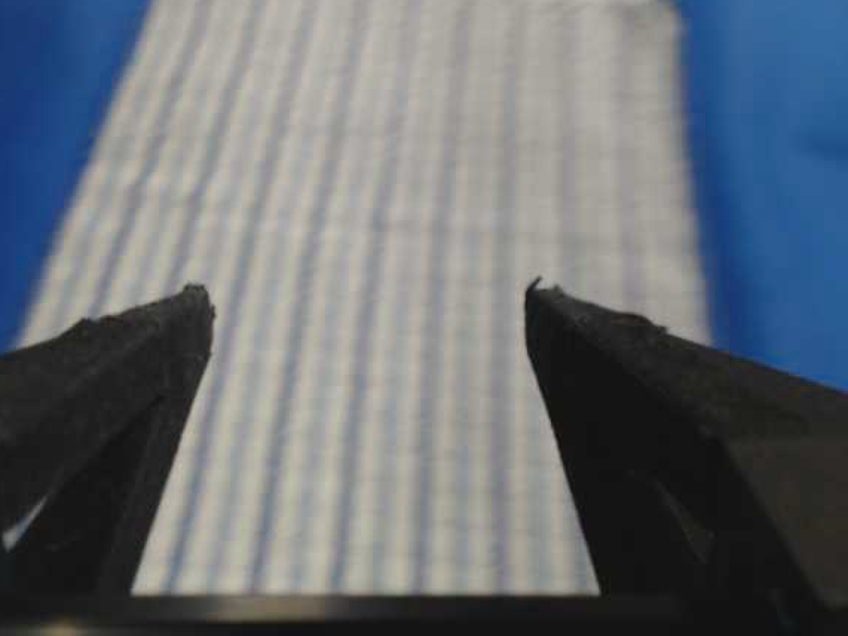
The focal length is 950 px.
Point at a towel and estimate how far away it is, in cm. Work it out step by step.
Location: (388, 220)
Opposite edges: (45, 269), (698, 269)
Apparent size = 698 − 45 = 653 px
Physical size ≈ 25.8 cm
Depth = focal length × physical size ÷ apparent size = 950 × 25.8 ÷ 653 = 37.5 cm
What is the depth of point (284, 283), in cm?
37.1
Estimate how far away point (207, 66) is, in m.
0.451
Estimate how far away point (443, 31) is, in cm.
46.7
